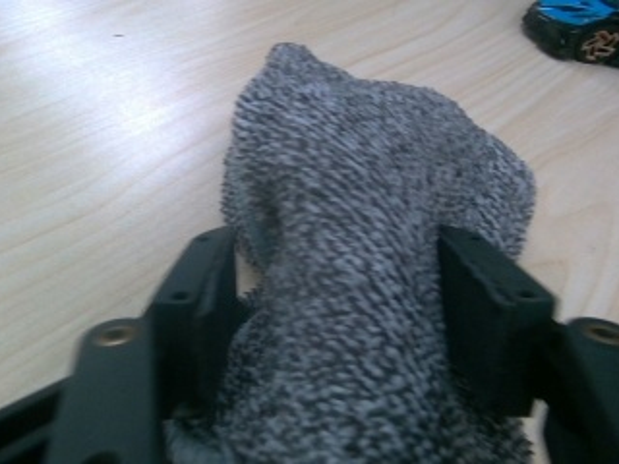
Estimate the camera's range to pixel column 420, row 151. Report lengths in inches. About 3.6 in
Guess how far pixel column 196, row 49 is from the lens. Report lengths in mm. About 218 mm
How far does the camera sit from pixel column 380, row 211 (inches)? About 2.8 in
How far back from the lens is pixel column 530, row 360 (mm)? About 69 mm
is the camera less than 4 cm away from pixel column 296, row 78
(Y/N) N
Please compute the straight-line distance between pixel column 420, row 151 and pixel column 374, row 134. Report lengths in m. About 0.012 m
